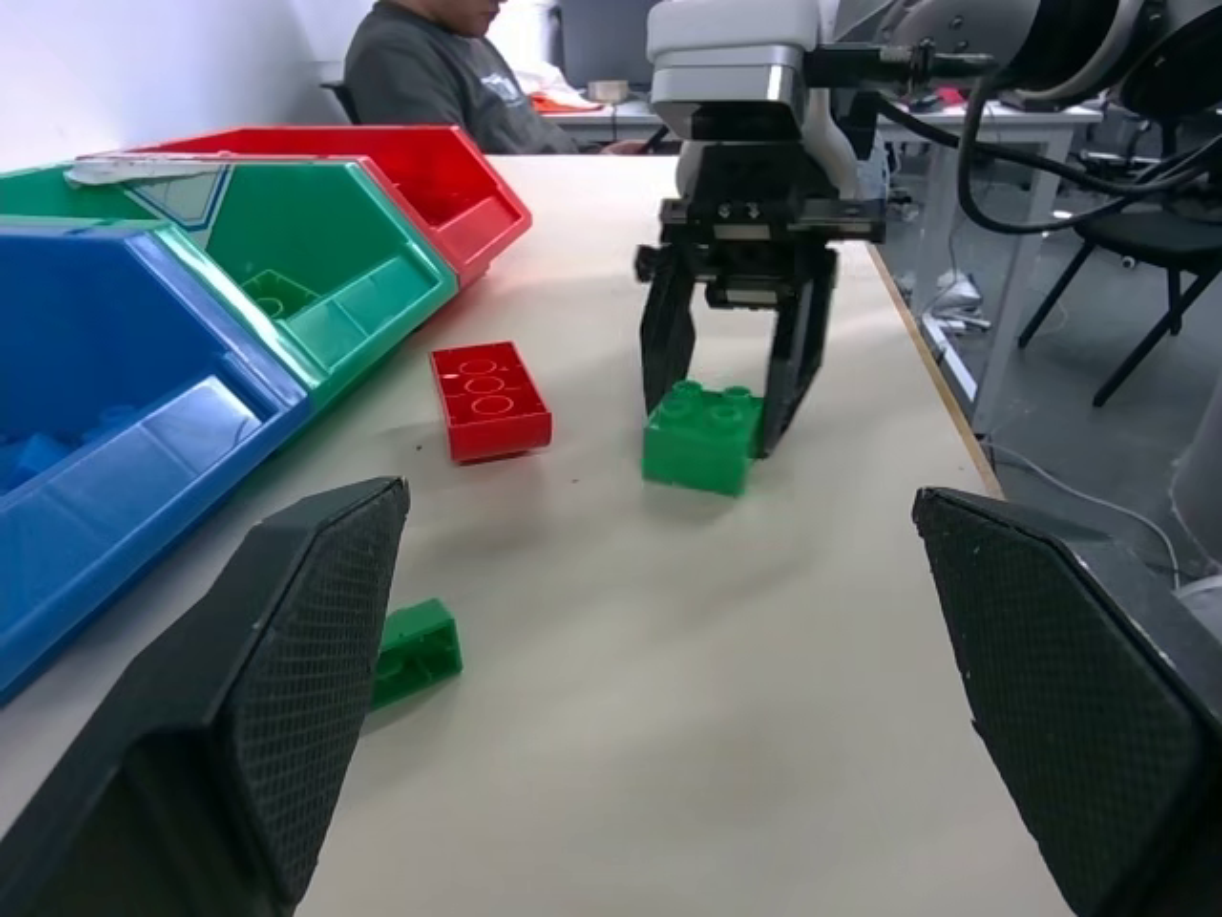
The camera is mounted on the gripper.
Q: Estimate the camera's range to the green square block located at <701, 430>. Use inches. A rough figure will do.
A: 9 in
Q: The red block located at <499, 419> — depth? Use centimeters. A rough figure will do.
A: 23 cm
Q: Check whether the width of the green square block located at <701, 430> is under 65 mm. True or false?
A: true
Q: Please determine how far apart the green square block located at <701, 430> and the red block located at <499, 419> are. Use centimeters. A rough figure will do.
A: 6 cm
